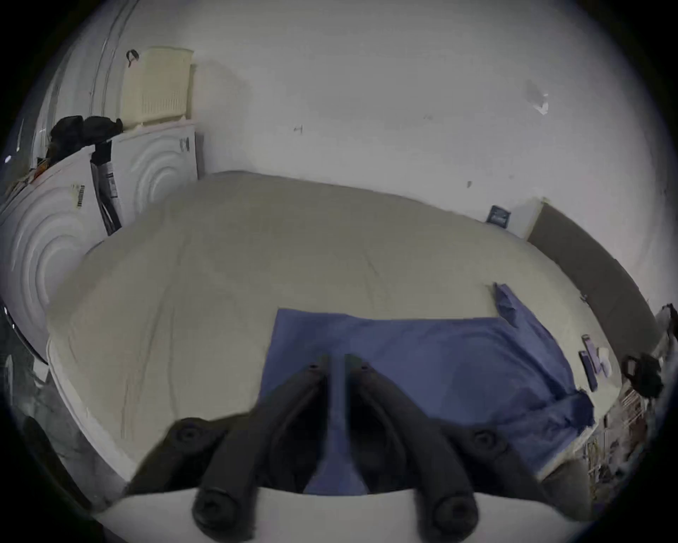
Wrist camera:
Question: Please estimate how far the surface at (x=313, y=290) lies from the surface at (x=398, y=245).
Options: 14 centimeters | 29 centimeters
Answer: 29 centimeters

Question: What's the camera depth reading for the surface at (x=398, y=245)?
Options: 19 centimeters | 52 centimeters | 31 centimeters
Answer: 52 centimeters

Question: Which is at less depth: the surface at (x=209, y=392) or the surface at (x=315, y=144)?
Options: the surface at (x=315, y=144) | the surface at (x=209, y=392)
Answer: the surface at (x=209, y=392)

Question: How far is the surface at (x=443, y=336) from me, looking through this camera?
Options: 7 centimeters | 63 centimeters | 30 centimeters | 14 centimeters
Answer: 30 centimeters

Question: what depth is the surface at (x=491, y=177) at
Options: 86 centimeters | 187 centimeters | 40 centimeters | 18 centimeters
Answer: 86 centimeters

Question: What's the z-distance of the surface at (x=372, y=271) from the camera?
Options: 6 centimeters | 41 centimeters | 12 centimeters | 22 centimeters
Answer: 41 centimeters

